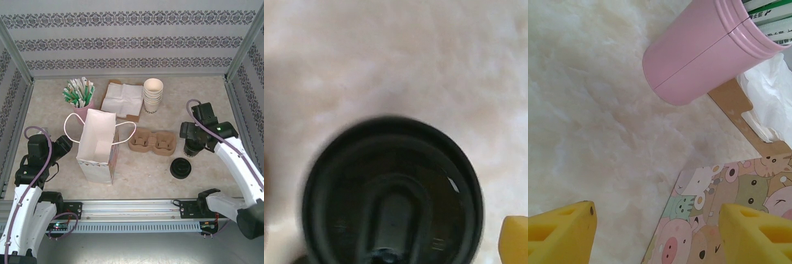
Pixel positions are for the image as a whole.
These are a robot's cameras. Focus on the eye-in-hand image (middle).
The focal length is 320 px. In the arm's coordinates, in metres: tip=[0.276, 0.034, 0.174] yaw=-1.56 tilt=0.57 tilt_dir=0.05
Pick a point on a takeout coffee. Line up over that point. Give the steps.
Takeout coffee: at (391, 211)
Spot straight below the gripper: (361, 203)
Offset right in the picture ≈ 0.014 m
Offset up in the picture ≈ -0.003 m
Picture right, in the arm's axes = (cos(yaw), sin(yaw)) = (cos(-1.56), sin(-1.56)) = (0.011, -1.000)
Picture up, in the arm's axes = (-sin(yaw), cos(yaw)) = (1.000, 0.011)
Move = offset right * picture right + offset up * picture up = 0.014 * (0.011, -1.000) + (-0.003) * (1.000, 0.011) = (-0.003, -0.014) m
Target = tip + move = (0.276, 0.034) + (-0.003, -0.014) = (0.273, 0.020) m
Distance to move = sqrt((-0.003)^2 + (-0.014)^2) = 0.014 m
Already lined up (within 0.02 m)? 0.014 < 0.02, so yes
